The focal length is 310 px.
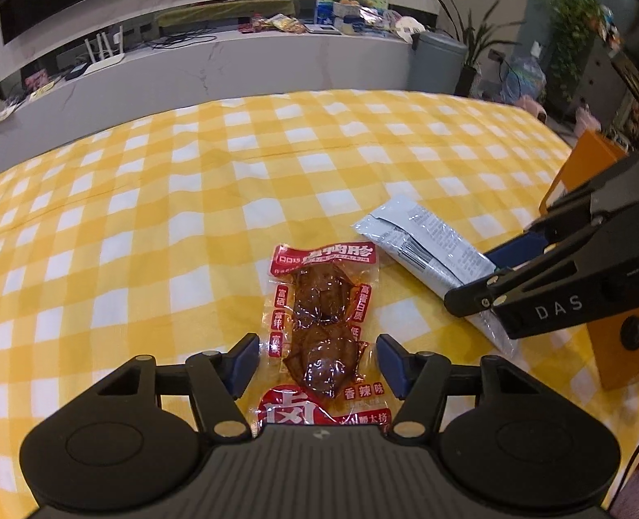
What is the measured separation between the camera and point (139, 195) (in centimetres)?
23.7

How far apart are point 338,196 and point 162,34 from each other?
156.4 centimetres

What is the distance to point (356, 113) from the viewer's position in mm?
352

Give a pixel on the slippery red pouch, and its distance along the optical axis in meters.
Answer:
(321, 321), 0.155 meters

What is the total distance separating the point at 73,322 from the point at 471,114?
22.03 inches

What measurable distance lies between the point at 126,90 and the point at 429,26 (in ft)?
5.400

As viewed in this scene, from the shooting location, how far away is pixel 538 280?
10.6cm

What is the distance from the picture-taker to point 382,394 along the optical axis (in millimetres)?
139

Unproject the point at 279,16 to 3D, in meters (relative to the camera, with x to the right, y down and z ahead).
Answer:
(-0.191, -1.173, 1.122)

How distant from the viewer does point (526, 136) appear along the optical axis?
1.334 feet

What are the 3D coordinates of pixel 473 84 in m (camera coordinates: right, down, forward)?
(0.940, -1.088, 1.482)

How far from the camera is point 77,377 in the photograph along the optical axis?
138mm

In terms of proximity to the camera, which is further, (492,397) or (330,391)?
(330,391)

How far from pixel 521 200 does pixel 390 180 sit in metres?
0.161

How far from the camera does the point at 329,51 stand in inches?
45.96

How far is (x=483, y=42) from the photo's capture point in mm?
1251

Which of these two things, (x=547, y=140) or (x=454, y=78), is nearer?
(x=547, y=140)

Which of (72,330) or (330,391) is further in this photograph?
(72,330)
